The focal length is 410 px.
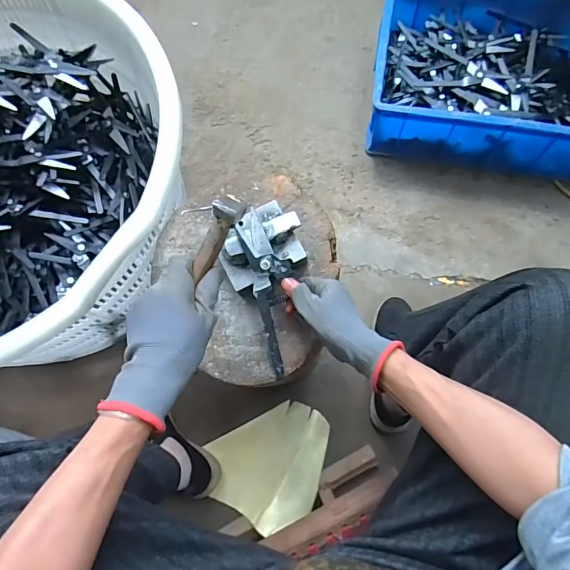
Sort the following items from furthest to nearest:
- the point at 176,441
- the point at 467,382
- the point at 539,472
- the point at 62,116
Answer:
the point at 62,116
the point at 176,441
the point at 467,382
the point at 539,472

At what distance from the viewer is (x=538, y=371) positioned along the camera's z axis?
0.326 metres

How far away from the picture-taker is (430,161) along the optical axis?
865 mm

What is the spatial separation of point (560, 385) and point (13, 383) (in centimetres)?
91.8

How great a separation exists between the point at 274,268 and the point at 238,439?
431 millimetres

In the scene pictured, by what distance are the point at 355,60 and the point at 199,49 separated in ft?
1.262

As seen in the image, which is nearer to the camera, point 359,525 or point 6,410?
point 359,525

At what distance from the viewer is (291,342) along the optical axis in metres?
0.484

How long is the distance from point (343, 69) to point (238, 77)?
0.826ft

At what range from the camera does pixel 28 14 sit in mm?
727

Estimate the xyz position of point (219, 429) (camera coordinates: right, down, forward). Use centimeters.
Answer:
(-12.1, 27.2, 77.1)

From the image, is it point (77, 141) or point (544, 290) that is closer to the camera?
point (544, 290)

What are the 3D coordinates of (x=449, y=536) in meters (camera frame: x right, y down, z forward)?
(0.159, 0.242, 0.376)

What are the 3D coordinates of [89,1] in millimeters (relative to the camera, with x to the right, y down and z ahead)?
(-288, -420, 637)

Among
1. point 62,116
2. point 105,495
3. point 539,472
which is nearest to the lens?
point 539,472

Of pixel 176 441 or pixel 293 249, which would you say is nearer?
pixel 293 249

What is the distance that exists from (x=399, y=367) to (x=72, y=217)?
67.0 cm

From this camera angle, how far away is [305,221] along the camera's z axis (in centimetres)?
52.7

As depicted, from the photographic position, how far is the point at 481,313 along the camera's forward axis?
371 mm

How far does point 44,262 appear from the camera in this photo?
77.1 cm

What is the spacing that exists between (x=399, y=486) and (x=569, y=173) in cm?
74.5

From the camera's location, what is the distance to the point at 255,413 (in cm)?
76.9

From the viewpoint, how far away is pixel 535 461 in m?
0.287
